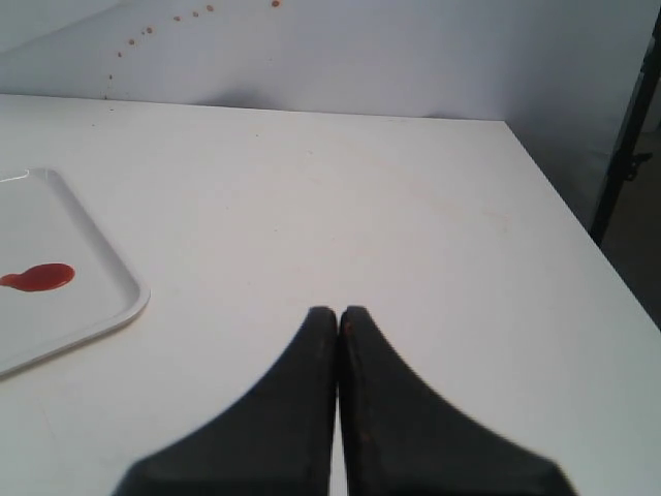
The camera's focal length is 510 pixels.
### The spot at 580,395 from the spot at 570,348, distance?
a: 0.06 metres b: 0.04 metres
b

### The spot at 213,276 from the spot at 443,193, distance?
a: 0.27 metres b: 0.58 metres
a

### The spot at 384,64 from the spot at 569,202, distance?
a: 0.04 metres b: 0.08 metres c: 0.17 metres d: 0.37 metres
d

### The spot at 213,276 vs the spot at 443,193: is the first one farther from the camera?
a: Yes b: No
b

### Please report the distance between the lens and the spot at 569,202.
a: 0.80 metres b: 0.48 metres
a

